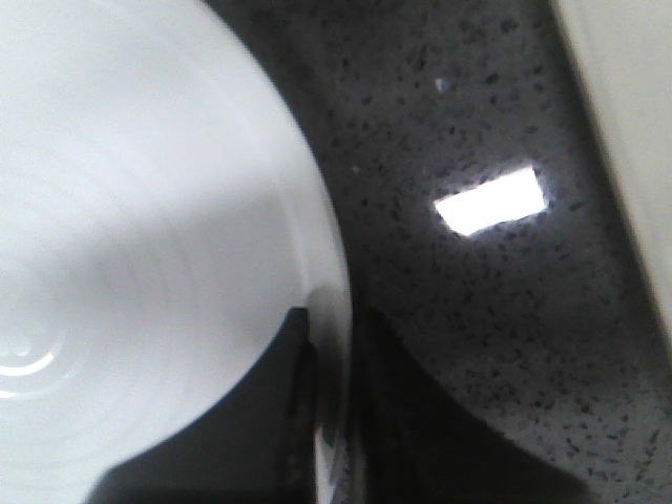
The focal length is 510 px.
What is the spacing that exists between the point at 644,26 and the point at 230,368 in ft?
0.394

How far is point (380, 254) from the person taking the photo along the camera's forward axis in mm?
121

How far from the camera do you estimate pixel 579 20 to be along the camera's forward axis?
0.108m

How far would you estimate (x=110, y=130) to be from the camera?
0.123m

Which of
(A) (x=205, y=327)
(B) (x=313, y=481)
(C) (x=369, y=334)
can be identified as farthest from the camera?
(A) (x=205, y=327)

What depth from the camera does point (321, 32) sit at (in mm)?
113

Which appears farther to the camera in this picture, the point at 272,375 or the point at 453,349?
the point at 453,349

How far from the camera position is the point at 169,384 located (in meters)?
0.133

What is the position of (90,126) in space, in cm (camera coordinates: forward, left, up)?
(12.3, 5.9, 2.4)

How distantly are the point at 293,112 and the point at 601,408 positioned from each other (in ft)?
0.331

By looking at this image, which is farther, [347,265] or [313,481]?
[347,265]

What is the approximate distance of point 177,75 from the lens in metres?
0.119

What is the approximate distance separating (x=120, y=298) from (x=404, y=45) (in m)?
0.092

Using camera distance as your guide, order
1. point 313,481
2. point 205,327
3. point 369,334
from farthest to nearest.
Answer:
1. point 205,327
2. point 369,334
3. point 313,481

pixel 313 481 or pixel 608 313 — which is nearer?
pixel 313 481

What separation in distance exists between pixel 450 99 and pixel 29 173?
0.336 ft

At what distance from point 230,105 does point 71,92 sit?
1.51 inches

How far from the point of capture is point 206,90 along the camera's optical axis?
0.119 metres

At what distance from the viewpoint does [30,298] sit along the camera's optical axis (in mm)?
133

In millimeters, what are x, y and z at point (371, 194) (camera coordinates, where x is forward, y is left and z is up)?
(119, -8, 8)

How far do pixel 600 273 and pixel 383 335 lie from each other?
53 mm

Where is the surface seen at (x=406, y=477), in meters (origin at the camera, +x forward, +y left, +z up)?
(0.064, -0.009, -0.031)

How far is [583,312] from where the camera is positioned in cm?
12.0
